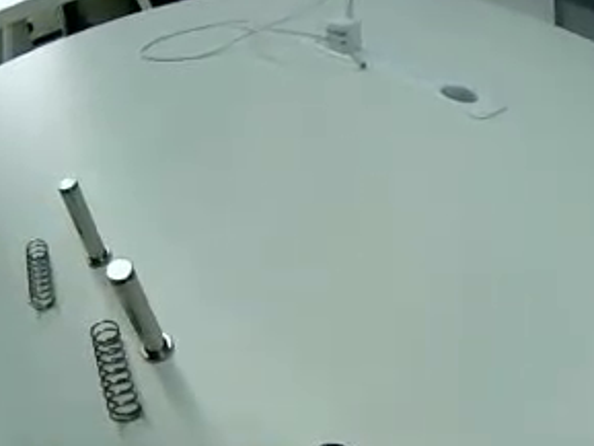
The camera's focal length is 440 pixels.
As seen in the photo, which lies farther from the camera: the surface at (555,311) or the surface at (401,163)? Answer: the surface at (401,163)
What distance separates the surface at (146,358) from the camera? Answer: approximately 19.7 centimeters
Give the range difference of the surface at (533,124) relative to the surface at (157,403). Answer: approximately 19.5 centimeters
